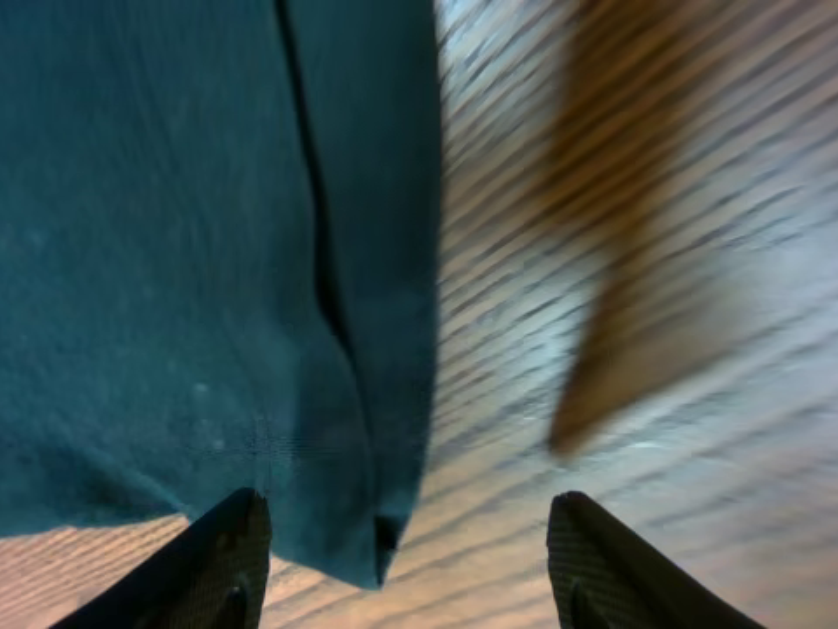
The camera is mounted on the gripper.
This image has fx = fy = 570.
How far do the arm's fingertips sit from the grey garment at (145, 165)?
7.1cm

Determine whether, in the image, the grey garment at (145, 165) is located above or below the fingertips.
above

